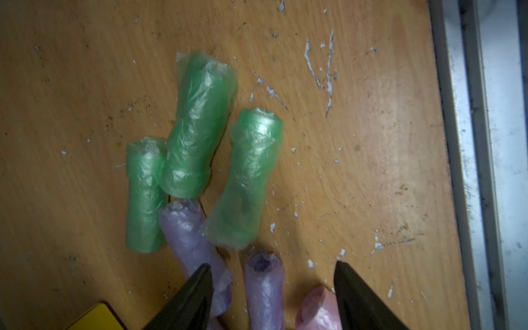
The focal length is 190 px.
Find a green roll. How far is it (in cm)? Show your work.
Pixel: (208, 78)
Edge pixels: (190, 198), (209, 57)
Size in the image = √((209 - 190)² + (198 - 57)²) = 142 px
True size ≈ 10.6 cm
Depth = focal length × true size / size in the image = 190 × 10.6 / 142 = 14.2 cm
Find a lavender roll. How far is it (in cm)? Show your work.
Pixel: (182, 218)
Edge pixels: (181, 265), (215, 249)
Size in the image = √((215 - 181)² + (265 - 249)²) = 38 px
True size ≈ 3.3 cm
Depth = focal length × true size / size in the image = 190 × 3.3 / 38 = 16.5 cm
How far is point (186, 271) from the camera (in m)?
0.17
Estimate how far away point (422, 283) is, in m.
0.16
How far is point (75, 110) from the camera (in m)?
0.20
